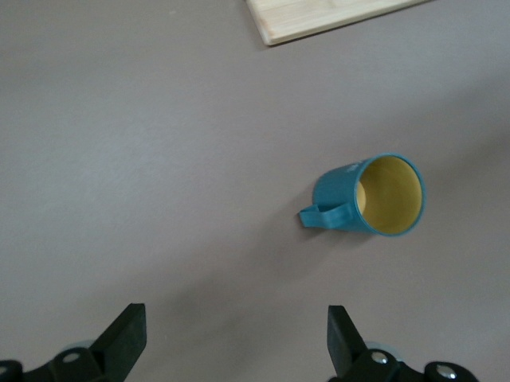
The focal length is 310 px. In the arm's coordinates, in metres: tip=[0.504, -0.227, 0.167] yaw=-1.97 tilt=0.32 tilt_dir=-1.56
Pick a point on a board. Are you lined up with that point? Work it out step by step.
Board: at (282, 20)
Going straight down, the gripper lands at: (201, 258)
Offset right in the image ≈ 0.097 m
Offset up in the image ≈ 0.274 m
Image right, in the arm's axes = (cos(yaw), sin(yaw)) = (cos(-1.97), sin(-1.97)) = (-0.389, -0.921)
Image up, in the arm's axes = (-sin(yaw), cos(yaw)) = (0.921, -0.389)
Move = offset right × image right + offset up × image up = 0.097 × (-0.389, -0.921) + 0.274 × (0.921, -0.389) = (0.215, -0.196) m
Goal = tip + move = (0.504, -0.227) + (0.215, -0.196) = (0.719, -0.423) m
Distance to move = √(0.215² + (-0.196)²) = 0.291 m
Lined up (within 0.02 m)? 0.291 ≥ 0.02, so no
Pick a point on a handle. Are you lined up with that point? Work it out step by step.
Handle: at (321, 216)
Going straight down, the gripper lands at: (201, 258)
Offset right in the image ≈ 0.109 m
Offset up in the image ≈ 0.044 m
Image right, in the arm's axes = (cos(yaw), sin(yaw)) = (cos(-1.97), sin(-1.97)) = (-0.389, -0.921)
Image up, in the arm's axes = (-sin(yaw), cos(yaw)) = (0.921, -0.389)
Move = offset right × image right + offset up × image up = 0.109 × (-0.389, -0.921) + 0.044 × (0.921, -0.389) = (-0.002, -0.118) m
Goal = tip + move = (0.504, -0.227) + (-0.002, -0.118) = (0.502, -0.345) m
Distance to move = √((-0.002)² + (-0.118)²) = 0.118 m
Lined up (within 0.02 m)? 0.118 ≥ 0.02, so no
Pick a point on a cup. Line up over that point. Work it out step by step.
Cup: at (374, 195)
Going straight down, the gripper lands at: (201, 258)
Offset right in the image ≈ 0.191 m
Offset up in the image ≈ 0.065 m
Image right, in the arm's axes = (cos(yaw), sin(yaw)) = (cos(-1.97), sin(-1.97)) = (-0.389, -0.921)
Image up, in the arm's axes = (-sin(yaw), cos(yaw)) = (0.921, -0.389)
Move = offset right × image right + offset up × image up = 0.191 × (-0.389, -0.921) + 0.065 × (0.921, -0.389) = (-0.014, -0.201) m
Goal = tip + move = (0.504, -0.227) + (-0.014, -0.201) = (0.490, -0.428) m
Distance to move = √((-0.014)² + (-0.201)²) = 0.201 m
Lined up before moving (within 0.02 m)? 0.201 ≥ 0.02, so no
